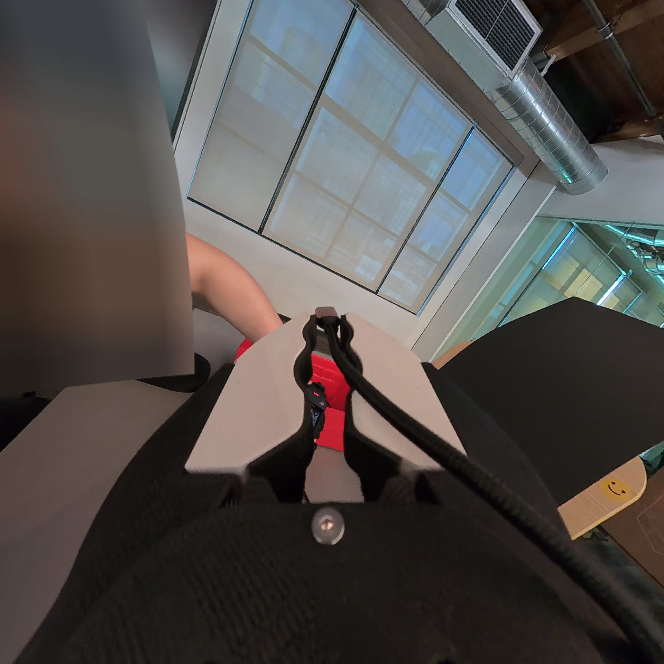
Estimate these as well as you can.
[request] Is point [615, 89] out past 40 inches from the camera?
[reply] Yep
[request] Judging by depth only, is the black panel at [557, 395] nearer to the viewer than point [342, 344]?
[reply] Nope
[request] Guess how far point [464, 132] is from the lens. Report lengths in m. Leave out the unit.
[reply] 2.960
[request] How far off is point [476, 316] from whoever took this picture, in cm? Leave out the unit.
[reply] 359.2
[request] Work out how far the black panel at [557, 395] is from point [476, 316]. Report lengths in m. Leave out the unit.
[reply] 3.518
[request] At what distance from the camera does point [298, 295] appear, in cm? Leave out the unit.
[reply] 320.9
